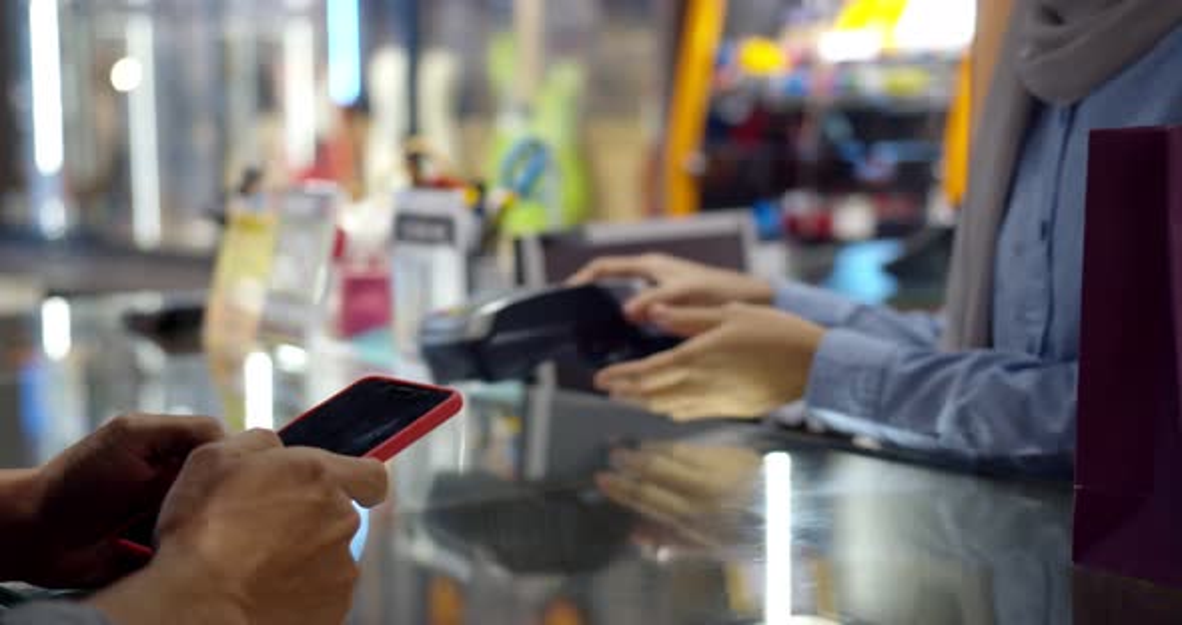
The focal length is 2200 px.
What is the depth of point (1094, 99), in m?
0.897
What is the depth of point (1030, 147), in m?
0.952
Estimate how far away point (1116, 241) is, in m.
0.788
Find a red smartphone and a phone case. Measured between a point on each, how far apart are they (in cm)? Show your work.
Red smartphone: pixel (351, 429), depth: about 76.9 cm
Phone case: pixel (377, 451), depth: about 74.5 cm
Difference in the image plane: about 1.3 cm
Depth difference = 76.9 - 74.5 = 2.4 cm
Distance = sqrt(difference in the image plane^2 + depth difference^2) = sqrt(1.3^2 + 2.4^2) = 2.7 cm
